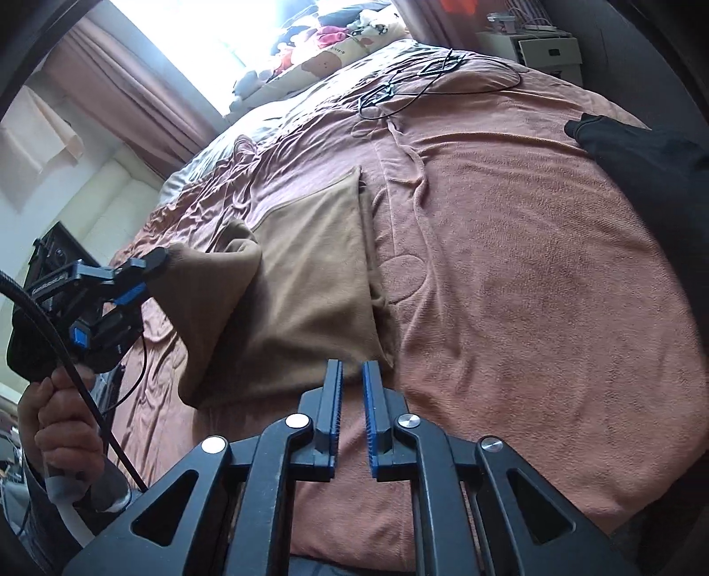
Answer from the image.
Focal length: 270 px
[request] 50 cm: is the bed @ column 509, row 266 farther than that from the camera? Yes or no?
[reply] no
[request] Say which is nearer to the lens: the spot at column 148, row 115 or the spot at column 397, row 216.
[reply] the spot at column 397, row 216
[request] What's the camera's distance to the tan garment @ column 310, row 274? A rough figure will do.
[reply] ~33 cm
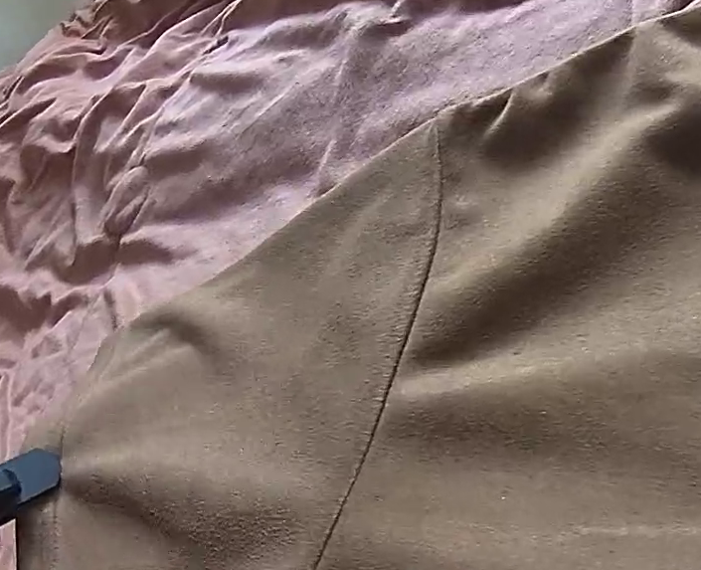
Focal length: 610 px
[request] 32 cm: is the brown T-shirt @ column 661, row 378 farther than that from the camera? Yes or no?
[reply] no
[request] Say which is nearer to the lens: the spot at column 304, row 265 or the spot at column 267, row 547.
[reply] the spot at column 267, row 547
[request] What's the camera's distance to the spot at column 258, row 108? A rough figure will do.
[reply] ~38 cm
